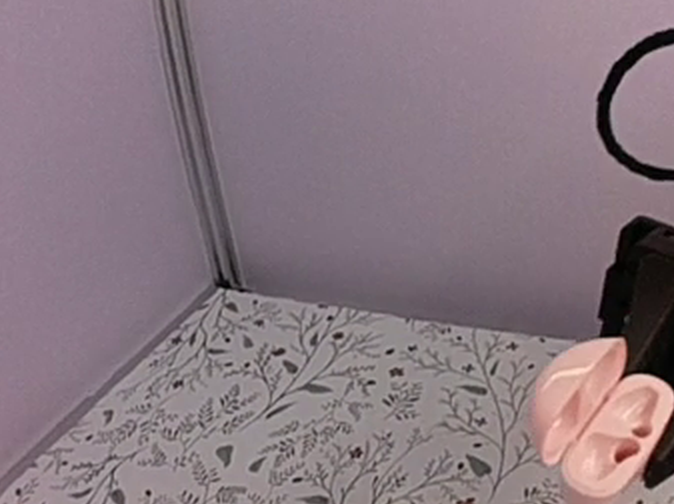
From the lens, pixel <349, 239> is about 89.6 cm away.
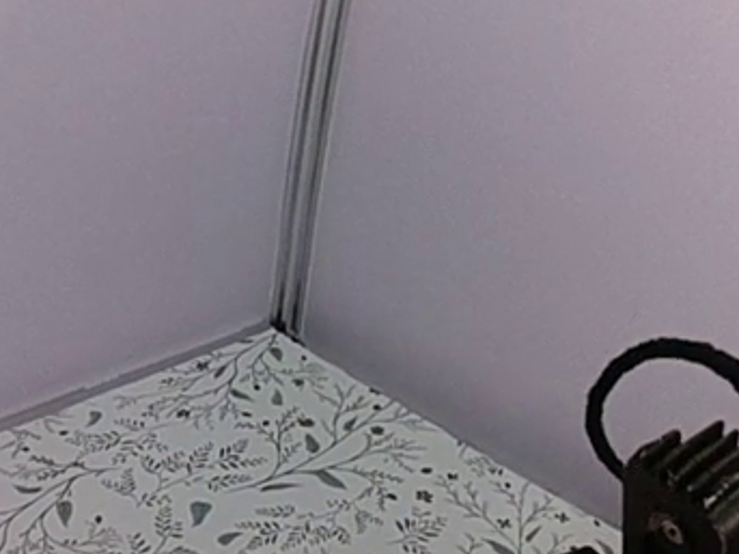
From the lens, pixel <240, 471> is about 66.1 cm away.
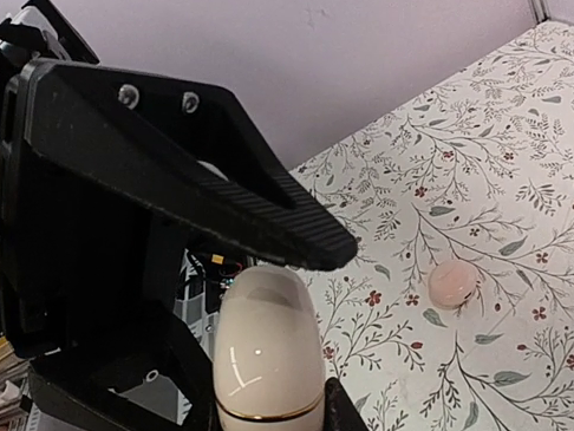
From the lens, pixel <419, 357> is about 34.8 cm away.
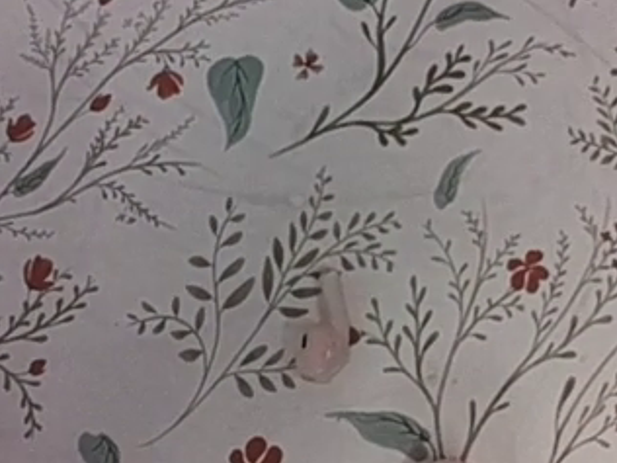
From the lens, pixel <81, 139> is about 22.0 cm away.
